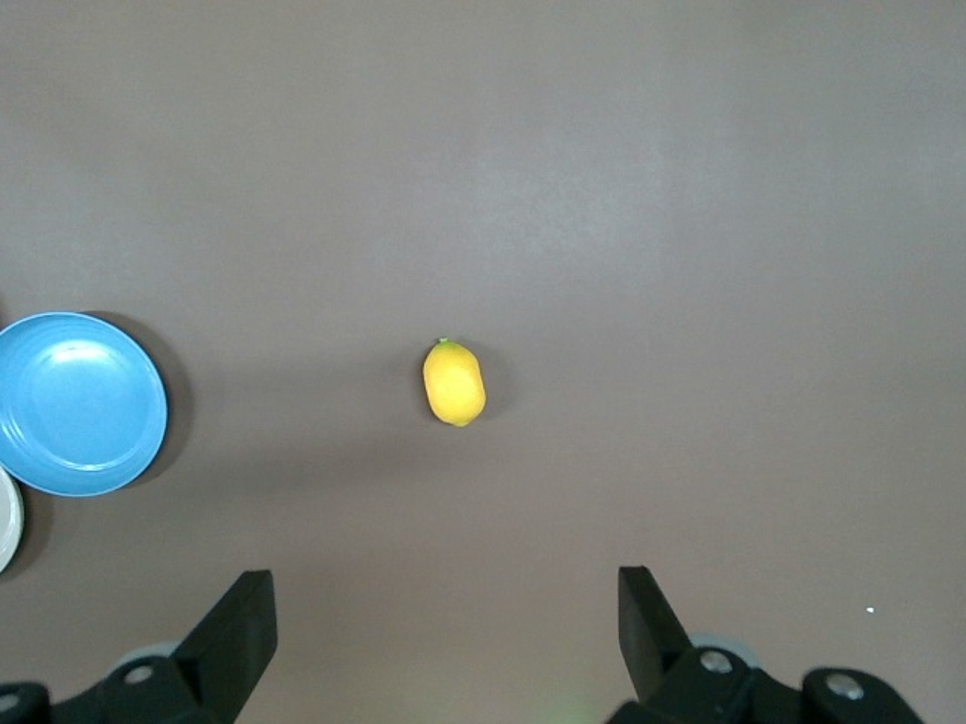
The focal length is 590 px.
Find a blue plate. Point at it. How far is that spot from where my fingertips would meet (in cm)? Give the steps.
Where the fingertips would meet: at (448, 576), depth ≈ 16.4 cm
Blue plate: at (82, 391), depth ≈ 63.1 cm
Forward = object depth − fingertip depth = 63.1 − 16.4 = 46.7 cm
Right of the fingertips ≈ -43.0 cm
Down from the fingertips ≈ -3.0 cm
Straight-line distance = √(forward² + right² + down²) = √(46.7² + (-43.0)² + (-3.0)²) = 63.6 cm
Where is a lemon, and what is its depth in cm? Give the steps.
Position in the image: (450, 368)
Opposite edges: (443, 338), (463, 426)
Size in pixels = √((463 − 443)² + (426 − 338)²) = 90 px
Real size ≈ 9.5 cm
Distance = focal length × real size ÷ size in pixels = 590 × 9.5 ÷ 90 = 62.3 cm
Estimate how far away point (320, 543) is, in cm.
67.7
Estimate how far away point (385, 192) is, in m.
0.61
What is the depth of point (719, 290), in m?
0.64
